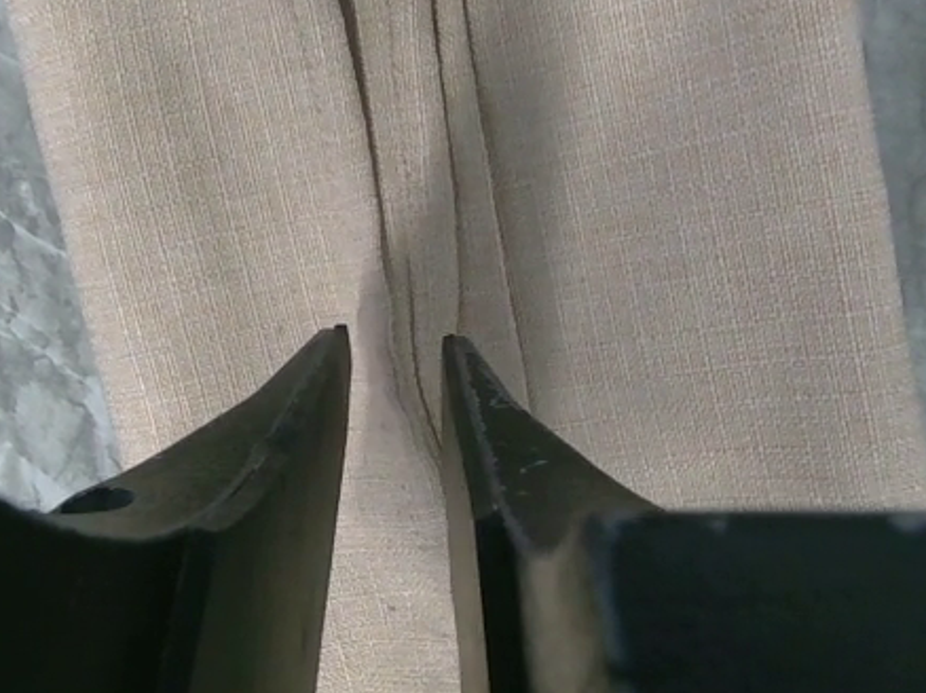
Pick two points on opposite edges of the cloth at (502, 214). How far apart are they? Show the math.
Physical span ≈ 15.5 cm
Edges: (76, 278), (877, 158)
Span in the image = √((877 − 76)² + (278 − 158)²) = 810 px
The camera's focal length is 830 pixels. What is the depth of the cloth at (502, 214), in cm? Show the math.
Distance from the camera = focal length × physical span ÷ span in the image = 830 × 15.5 ÷ 810 = 15.9 cm
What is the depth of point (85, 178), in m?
0.168
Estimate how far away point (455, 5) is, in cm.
15.9
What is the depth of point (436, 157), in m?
0.161
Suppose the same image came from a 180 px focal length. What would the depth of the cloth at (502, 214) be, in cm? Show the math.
Distance from the camera = focal length × physical span ÷ span in the image = 180 × 15.5 ÷ 810 = 3.4 cm
